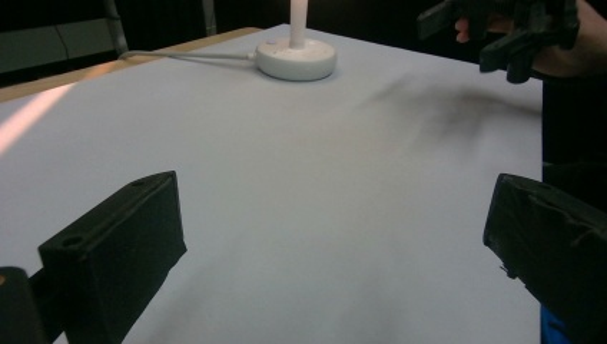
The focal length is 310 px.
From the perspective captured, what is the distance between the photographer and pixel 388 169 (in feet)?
0.900

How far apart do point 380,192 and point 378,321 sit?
10.7 centimetres

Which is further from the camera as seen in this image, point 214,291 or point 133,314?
point 214,291

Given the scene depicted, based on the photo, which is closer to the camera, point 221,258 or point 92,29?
point 221,258

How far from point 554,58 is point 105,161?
0.467 metres

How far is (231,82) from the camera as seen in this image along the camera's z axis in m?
0.410

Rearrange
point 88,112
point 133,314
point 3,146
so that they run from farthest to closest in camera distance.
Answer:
1. point 88,112
2. point 3,146
3. point 133,314

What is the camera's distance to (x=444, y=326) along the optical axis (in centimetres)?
16.5

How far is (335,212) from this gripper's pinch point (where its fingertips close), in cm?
11.8

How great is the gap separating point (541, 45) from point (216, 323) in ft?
1.086

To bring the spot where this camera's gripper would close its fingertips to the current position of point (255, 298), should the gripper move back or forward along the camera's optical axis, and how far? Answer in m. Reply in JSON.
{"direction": "forward", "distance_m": 0.058}

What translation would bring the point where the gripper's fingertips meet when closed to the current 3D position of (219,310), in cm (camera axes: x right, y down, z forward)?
(-5.4, 6.6, 5.2)

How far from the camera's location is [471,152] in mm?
303

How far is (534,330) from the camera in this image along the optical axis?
0.541ft

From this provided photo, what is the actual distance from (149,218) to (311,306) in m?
0.121

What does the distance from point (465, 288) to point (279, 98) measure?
0.281m

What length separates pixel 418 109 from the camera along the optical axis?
1.219 feet

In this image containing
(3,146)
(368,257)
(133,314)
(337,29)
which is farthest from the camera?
(337,29)

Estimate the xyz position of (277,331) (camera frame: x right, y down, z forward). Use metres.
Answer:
(-0.014, 0.082, 0.158)

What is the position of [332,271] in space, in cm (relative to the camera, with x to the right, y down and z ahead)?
(1.8, 6.0, 18.8)

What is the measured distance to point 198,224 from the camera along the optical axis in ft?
0.700

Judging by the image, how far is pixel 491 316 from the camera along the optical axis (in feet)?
0.559

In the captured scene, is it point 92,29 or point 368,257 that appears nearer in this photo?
point 368,257

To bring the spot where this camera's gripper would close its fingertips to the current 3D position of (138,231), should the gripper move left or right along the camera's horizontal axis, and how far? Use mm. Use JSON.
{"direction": "left", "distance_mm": 48}

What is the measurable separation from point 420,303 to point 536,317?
64 millimetres

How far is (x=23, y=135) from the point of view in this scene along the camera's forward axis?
288mm

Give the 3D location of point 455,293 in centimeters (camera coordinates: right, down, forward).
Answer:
(8.9, 7.1, 18.1)
